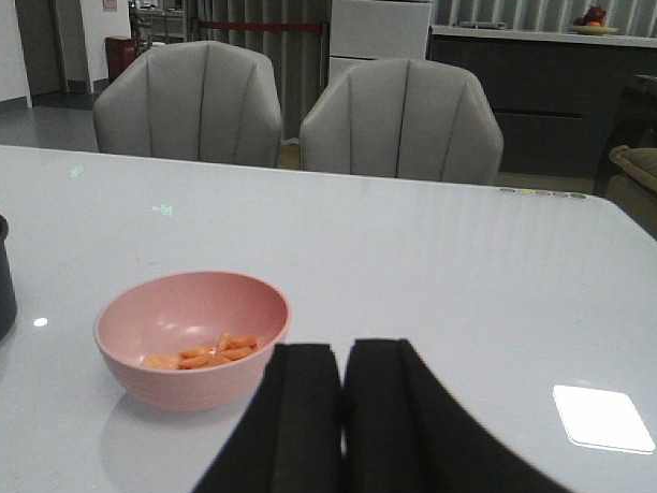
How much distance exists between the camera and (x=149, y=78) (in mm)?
1357

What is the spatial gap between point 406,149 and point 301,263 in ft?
2.628

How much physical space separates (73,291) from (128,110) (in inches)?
36.83

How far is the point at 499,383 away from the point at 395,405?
0.354 m

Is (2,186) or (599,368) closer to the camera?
(599,368)

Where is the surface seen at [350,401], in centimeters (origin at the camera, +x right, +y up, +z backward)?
(0.4, -2.9, -10.0)

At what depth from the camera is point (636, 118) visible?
1.870 m

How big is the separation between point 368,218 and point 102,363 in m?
0.410

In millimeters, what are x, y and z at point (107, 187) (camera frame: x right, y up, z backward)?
(-331, 89, -799)

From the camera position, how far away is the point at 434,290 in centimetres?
55.4

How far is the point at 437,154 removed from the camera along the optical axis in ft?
4.230

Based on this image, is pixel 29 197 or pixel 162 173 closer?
pixel 29 197

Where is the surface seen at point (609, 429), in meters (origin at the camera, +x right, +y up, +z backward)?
(0.201, -0.131, -0.380)

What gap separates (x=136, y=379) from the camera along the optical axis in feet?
1.113

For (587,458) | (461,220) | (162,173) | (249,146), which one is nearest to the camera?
(587,458)

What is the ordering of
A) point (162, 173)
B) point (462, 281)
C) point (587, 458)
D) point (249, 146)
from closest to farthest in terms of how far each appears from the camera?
1. point (587, 458)
2. point (462, 281)
3. point (162, 173)
4. point (249, 146)

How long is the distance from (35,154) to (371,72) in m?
0.767

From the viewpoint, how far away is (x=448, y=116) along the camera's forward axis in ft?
4.154

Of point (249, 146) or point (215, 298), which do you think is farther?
point (249, 146)

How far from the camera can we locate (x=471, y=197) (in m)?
0.838

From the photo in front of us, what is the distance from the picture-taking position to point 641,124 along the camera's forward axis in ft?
5.991

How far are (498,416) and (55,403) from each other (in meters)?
0.318

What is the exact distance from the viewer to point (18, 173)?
2.745ft
